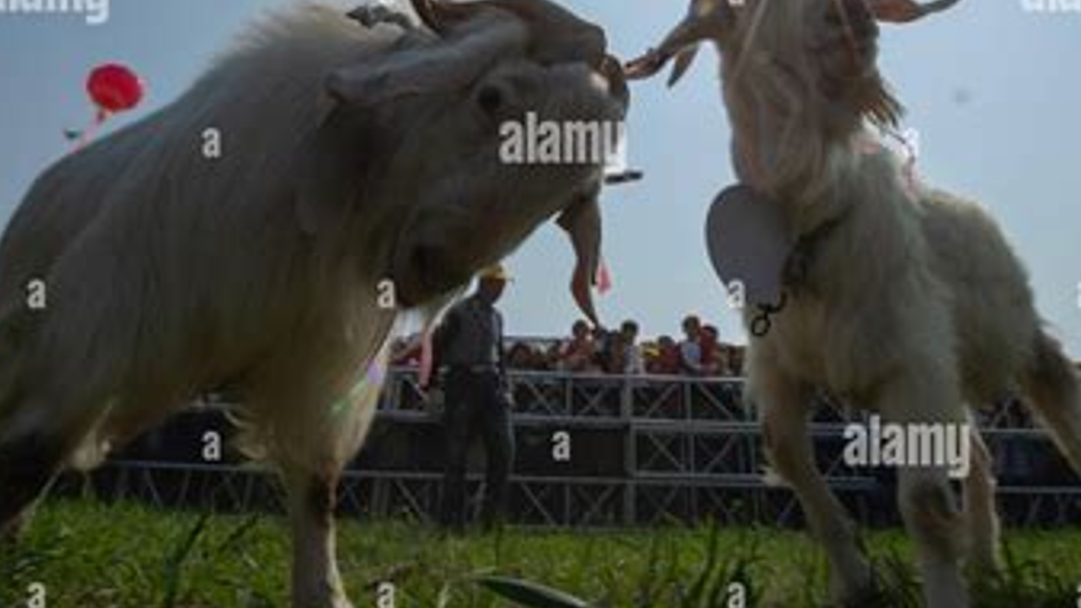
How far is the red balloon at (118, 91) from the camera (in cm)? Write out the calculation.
Edges: (85, 87), (143, 87)
True span ≈ 27.3 cm
Span in pixels = 143 - 85 = 58 px
Focal length ≈ 1100 px
Depth = focal length × true span / span in pixels = 1100 × 27.3 / 58 = 517.8 cm
